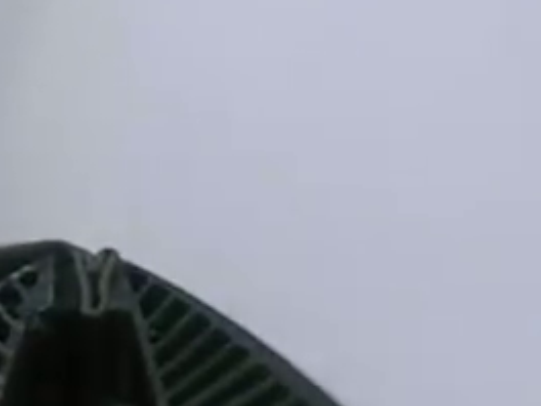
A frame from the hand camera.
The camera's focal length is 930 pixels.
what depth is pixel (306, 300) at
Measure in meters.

0.644

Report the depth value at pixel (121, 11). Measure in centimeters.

85.6

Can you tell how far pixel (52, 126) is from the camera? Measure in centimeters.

90.0

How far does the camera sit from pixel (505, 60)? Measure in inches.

22.7

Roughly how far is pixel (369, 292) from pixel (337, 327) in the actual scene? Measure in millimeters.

33

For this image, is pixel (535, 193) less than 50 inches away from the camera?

yes

